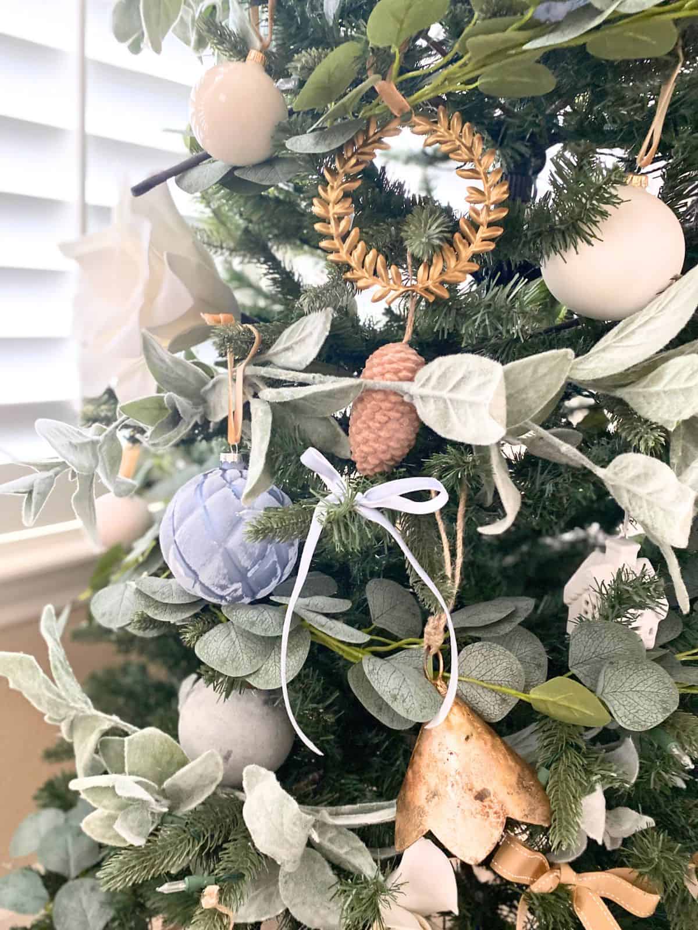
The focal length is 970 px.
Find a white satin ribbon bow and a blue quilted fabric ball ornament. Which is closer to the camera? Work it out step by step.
White satin ribbon bow: at (373, 514), depth: about 48.1 cm
Blue quilted fabric ball ornament: at (223, 539), depth: about 53.7 cm
Comparison: 48.1 < 53.7
Answer: white satin ribbon bow
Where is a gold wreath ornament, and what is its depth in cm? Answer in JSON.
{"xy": [449, 254], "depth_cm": 51.6}
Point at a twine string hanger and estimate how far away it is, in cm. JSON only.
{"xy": [659, 115], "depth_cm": 49.4}
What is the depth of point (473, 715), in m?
0.508
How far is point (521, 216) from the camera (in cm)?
53.8
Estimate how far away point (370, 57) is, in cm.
50.7
